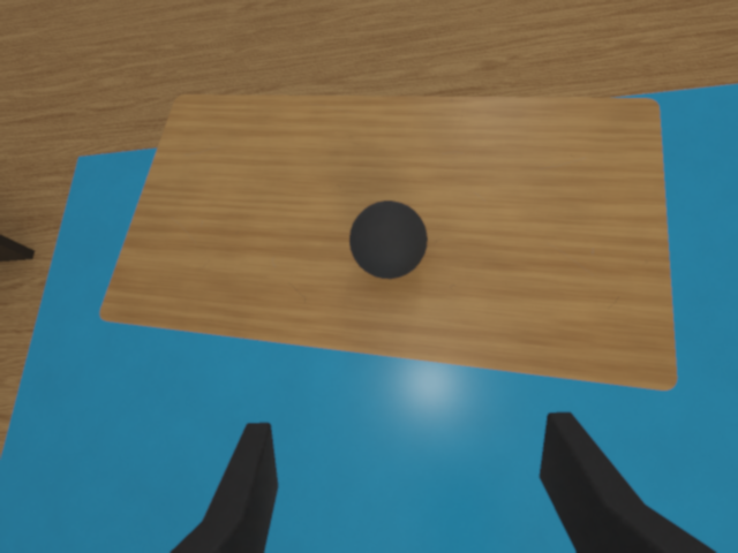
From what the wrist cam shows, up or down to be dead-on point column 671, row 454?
Down
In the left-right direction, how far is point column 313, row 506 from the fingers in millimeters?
Left: 50 millimeters
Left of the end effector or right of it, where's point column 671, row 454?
Right
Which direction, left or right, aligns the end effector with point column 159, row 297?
Left
